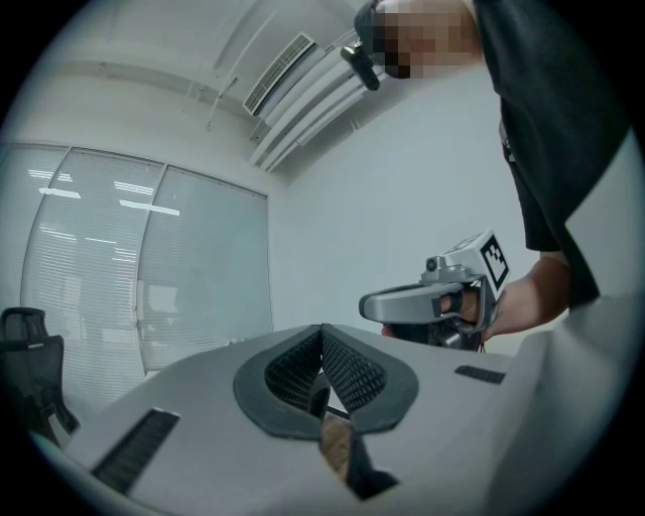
Which of these two is further from the camera: the spot at (218, 180), the spot at (190, 263)? The spot at (218, 180).
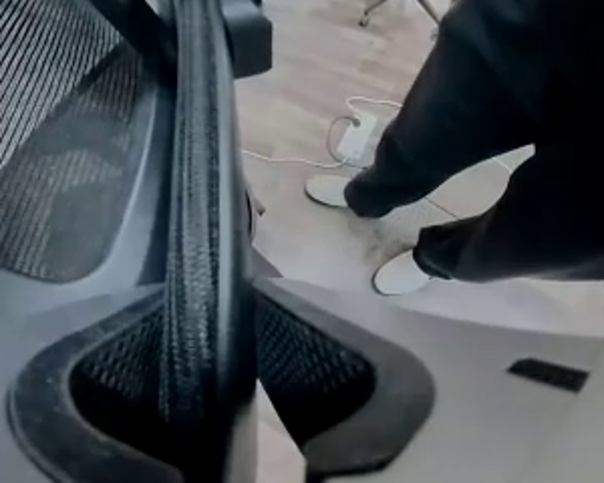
Which of these two is further from the camera: the spot at (305, 240), the spot at (327, 13)? The spot at (327, 13).
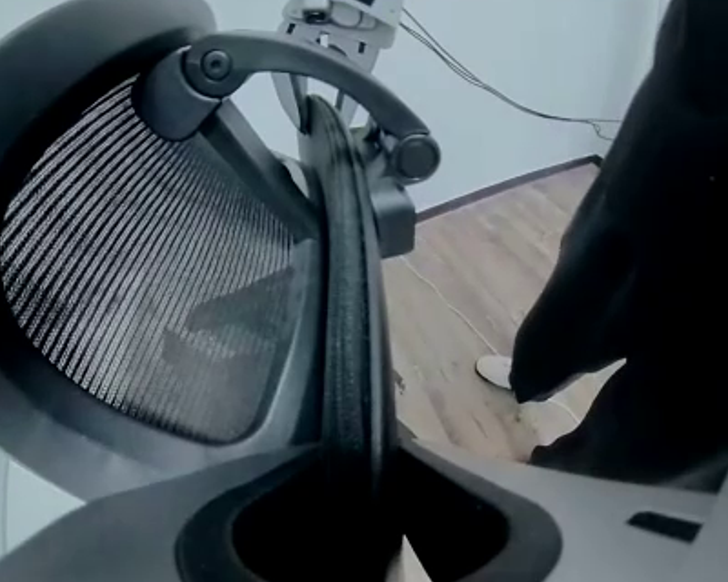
Which of these two is further from the camera: the spot at (588, 179), the spot at (448, 401)? The spot at (588, 179).
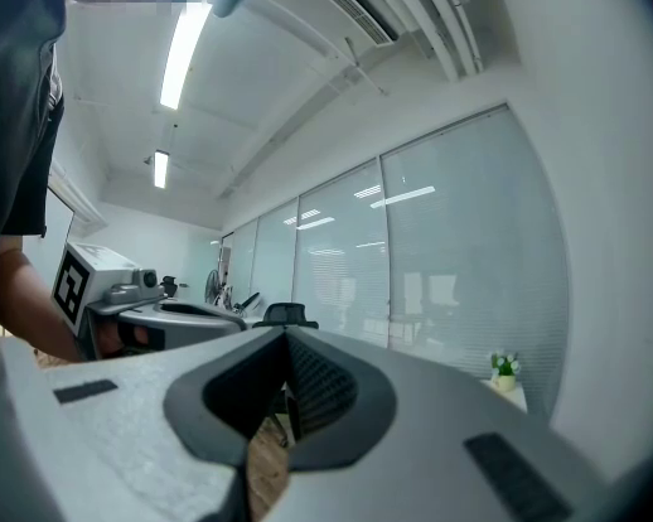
Which of these two is further from the camera: the spot at (217, 174), the spot at (364, 305)? The spot at (217, 174).
